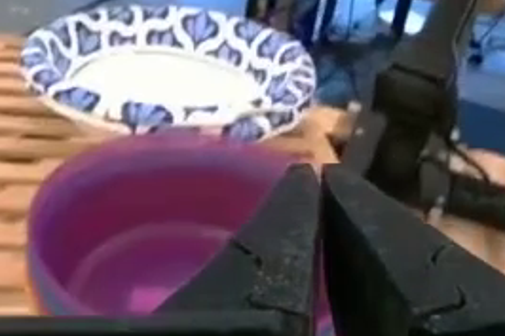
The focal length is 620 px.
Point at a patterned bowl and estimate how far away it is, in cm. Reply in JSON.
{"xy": [139, 69], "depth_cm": 45.5}
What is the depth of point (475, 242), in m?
0.654
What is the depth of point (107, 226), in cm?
25.0
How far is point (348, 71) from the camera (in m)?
2.937
